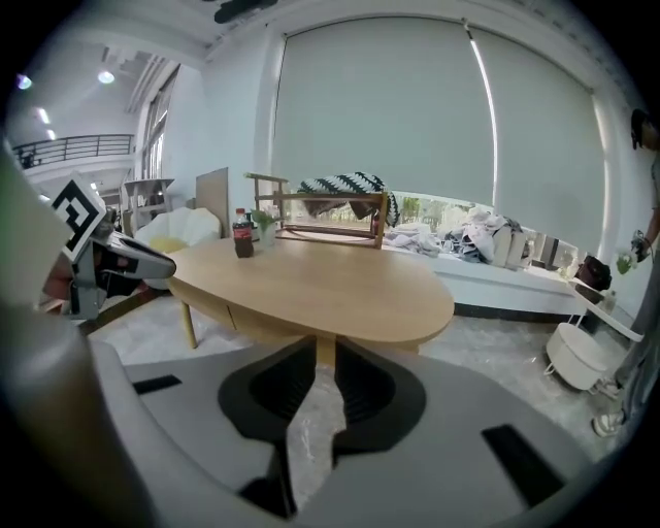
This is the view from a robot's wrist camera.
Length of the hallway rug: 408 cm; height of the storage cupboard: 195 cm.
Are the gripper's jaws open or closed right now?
The gripper's jaws are open, with a gap between them.
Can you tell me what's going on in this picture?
A gripper faces an oval wooden table holding a bottle of dark drink and a small plant, in a bright room with large window blinds, a heap of clothes on the sill and a person standing at the right.
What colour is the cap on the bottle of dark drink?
The cap is red.
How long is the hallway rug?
The hallway rug is 408 cm long.
I wonder if point x=194, y=234 is further away from the camera than the tabletop at pixel x=278, y=289. Write 1 for yes and 0 for no.
1
